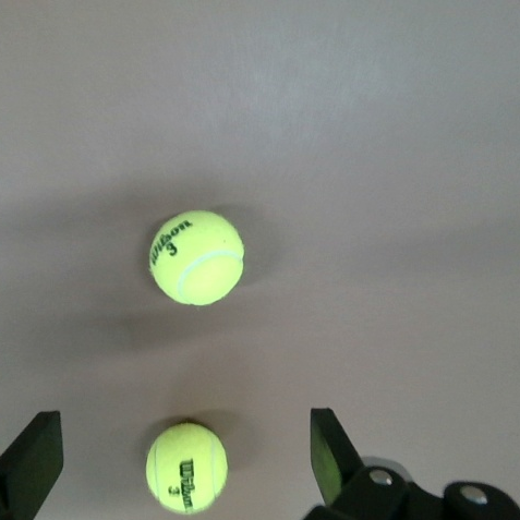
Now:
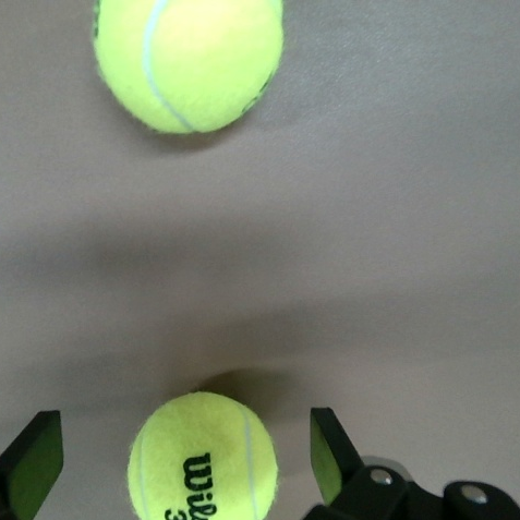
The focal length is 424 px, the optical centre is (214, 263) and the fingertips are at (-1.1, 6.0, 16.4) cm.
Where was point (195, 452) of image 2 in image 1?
[185, 458]
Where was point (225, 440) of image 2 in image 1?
[201, 453]
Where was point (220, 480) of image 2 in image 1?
[198, 474]
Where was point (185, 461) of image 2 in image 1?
[180, 463]
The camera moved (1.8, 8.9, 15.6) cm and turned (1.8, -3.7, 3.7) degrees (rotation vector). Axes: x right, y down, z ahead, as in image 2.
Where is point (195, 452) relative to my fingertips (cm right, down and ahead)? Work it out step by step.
In image 1: (185, 458)
Lens distortion: small, but the shift is too small to rely on once the turn is undone
Estimated depth: about 18.0 cm
Right of the camera = (x - centre x) * depth / focal length = (195 - 214) * 18.0 / 424 = -0.8 cm
Down from the camera = (y - centre y) * depth / focal length = (452 - 263) * 18.0 / 424 = 8.0 cm
Offset = (right, down, depth) - fingertips = (-0.8, 8.0, 18.0) - (-1.1, 6.0, 16.4) = (0.3, 2.0, 1.6) cm
Would closing now pinch that exact spot? no
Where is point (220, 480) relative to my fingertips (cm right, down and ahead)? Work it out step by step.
In image 1: (198, 474)
Lens distortion: small
With the camera's turn undone = (198, 474) rotated by (-1.8, 3.7, -3.7) degrees = (240, 491)
Parallax in x = 240 - 220 = 20 px
Pixels from centre = 240 - 214 = 26 px
Depth = (focal length * move right - pixels from centre * move ahead) / parallax = (424 * 1.8 - 26 * 15.6) / 20 = (763.2 - 405.6) / 20 = 357.6 / 20 = 17.9 cm
Right of the camera = (x - centre x) * depth / focal length = (220 - 214) * 17.9 / 424 = 0.3 cm
Down from the camera = (y - centre y) * depth / focal length = (480 - 263) * 17.9 / 424 = 9.2 cm
Offset = (right, down, depth) - fingertips = (0.3, 9.2, 17.9) - (-1.1, 6.0, 16.4) = (1.4, 3.2, 1.5) cm
Would closing now pinch that exact spot? no
